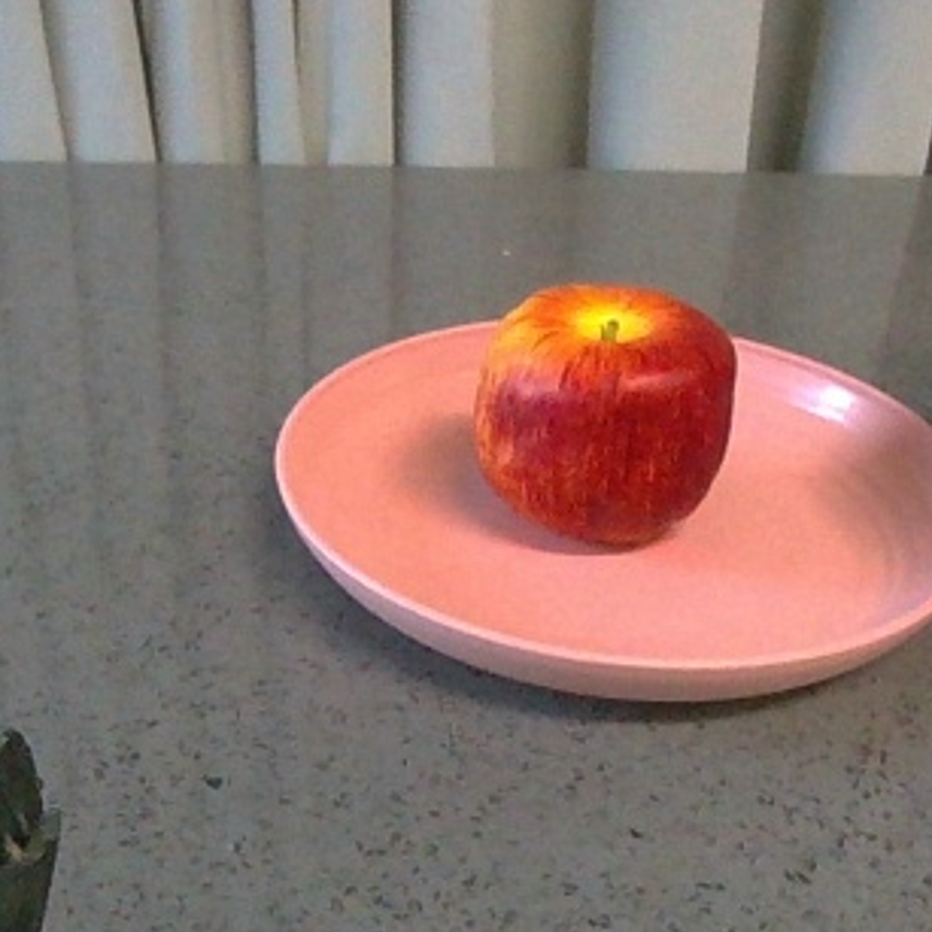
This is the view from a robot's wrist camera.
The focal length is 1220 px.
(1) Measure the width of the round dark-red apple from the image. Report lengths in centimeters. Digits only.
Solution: 6.8
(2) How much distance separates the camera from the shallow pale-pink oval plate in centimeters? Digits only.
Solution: 33.2
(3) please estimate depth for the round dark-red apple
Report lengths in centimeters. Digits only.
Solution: 30.6
